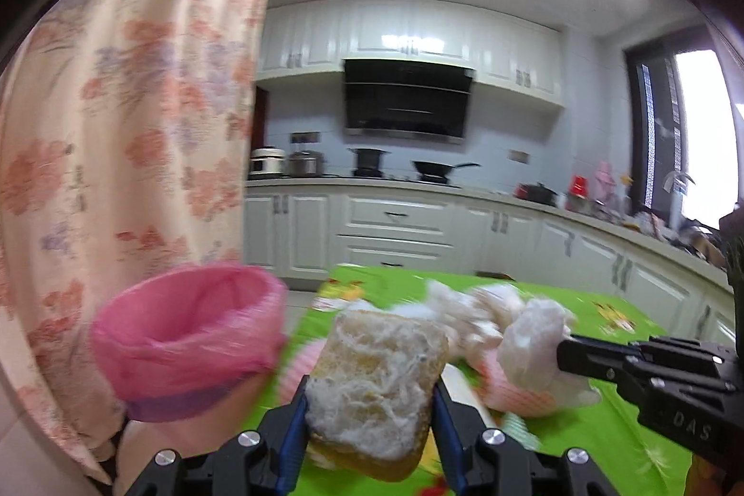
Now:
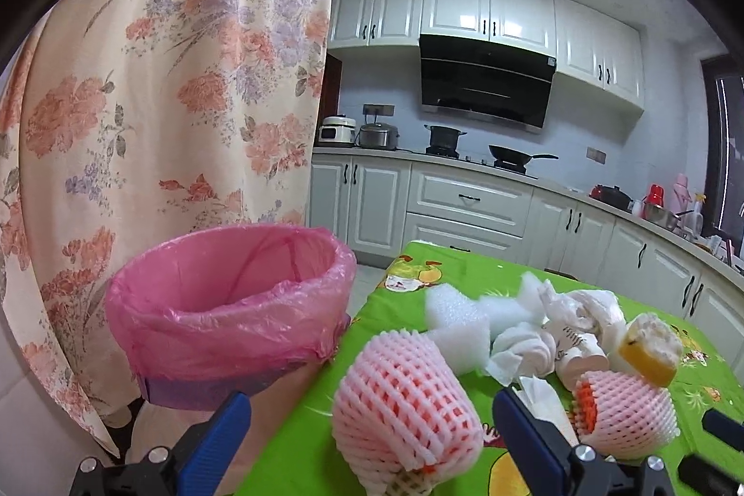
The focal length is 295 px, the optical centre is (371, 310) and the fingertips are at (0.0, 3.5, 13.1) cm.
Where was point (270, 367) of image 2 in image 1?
[229, 377]
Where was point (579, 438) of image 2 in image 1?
[486, 407]
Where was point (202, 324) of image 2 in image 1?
[176, 349]
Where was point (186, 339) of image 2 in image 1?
[165, 362]
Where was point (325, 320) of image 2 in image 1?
[265, 338]
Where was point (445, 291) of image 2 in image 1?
[360, 306]
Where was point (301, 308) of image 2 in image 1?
[247, 329]
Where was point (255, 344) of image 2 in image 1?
[216, 360]
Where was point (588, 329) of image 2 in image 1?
[486, 317]
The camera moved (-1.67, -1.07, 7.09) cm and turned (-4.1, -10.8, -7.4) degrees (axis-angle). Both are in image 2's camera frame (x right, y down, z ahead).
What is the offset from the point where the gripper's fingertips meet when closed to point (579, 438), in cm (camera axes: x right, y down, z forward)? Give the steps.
Same point in image 1: (486, 407)
Lens distortion: too large to triangulate
Depth: about 16.9 cm
Right of the camera: about 16.0 cm
Down from the camera: about 9.9 cm
From the fingertips = (right, down, depth) - fingertips = (16.0, 9.9, 16.9) - (0.0, 3.5, 13.1) = (16.0, 6.4, 3.8) cm
Between the fingers? no
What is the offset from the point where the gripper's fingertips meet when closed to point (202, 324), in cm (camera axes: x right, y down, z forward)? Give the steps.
Same point in image 1: (176, 349)
Lens distortion: too large to triangulate
Depth: about 15.9 cm
Right of the camera: about -10.4 cm
Down from the camera: about 0.9 cm
From the fingertips = (right, down, depth) - fingertips = (-10.4, 0.9, 15.9) - (0.0, 3.5, 13.1) = (-10.4, -2.6, 2.8) cm
Between the fingers? no
